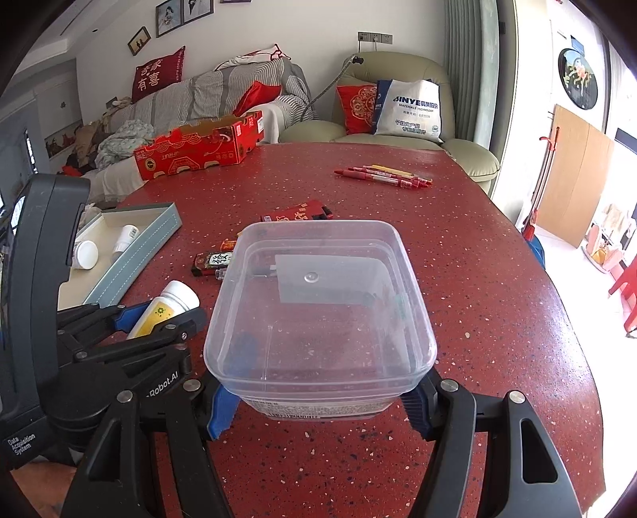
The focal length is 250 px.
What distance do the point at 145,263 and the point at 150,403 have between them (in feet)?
0.75

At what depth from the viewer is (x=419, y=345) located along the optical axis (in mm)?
72

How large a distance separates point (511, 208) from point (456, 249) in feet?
4.74

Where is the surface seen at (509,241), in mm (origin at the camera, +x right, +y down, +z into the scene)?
(251, -42, 254)

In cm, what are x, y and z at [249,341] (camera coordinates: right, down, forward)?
(-2.4, 2.3, 7.8)

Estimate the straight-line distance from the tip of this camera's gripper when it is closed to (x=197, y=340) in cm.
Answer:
10.8

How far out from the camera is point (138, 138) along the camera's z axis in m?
1.29

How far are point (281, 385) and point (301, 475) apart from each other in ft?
0.28

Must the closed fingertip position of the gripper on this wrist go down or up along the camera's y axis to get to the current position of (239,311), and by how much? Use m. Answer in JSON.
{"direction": "up", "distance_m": 0.023}

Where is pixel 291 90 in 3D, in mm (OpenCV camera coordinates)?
(-200, -1216, 1301)

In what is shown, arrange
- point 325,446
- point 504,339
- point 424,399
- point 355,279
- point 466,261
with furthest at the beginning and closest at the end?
1. point 466,261
2. point 504,339
3. point 325,446
4. point 355,279
5. point 424,399

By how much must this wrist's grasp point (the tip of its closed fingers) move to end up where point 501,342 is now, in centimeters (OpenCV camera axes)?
(14.7, 2.1, 2.7)

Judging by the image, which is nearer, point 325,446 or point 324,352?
point 324,352

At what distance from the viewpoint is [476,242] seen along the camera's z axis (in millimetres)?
253

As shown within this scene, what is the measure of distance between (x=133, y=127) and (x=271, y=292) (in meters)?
2.30

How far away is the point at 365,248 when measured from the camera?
0.10 metres

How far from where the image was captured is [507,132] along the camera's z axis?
0.86 meters

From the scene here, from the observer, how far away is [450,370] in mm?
146

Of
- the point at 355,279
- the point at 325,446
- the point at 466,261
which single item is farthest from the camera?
the point at 466,261

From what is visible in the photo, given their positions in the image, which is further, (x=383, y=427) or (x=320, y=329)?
(x=383, y=427)

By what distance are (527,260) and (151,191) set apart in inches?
26.63

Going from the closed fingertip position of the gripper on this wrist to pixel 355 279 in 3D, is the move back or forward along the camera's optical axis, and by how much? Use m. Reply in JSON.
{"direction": "back", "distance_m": 0.035}

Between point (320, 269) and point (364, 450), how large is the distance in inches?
4.24

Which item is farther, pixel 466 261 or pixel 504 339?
pixel 466 261

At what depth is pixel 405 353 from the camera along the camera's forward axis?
0.07 m

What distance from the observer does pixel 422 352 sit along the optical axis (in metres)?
0.07

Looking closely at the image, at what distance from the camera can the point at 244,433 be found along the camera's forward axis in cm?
12.1
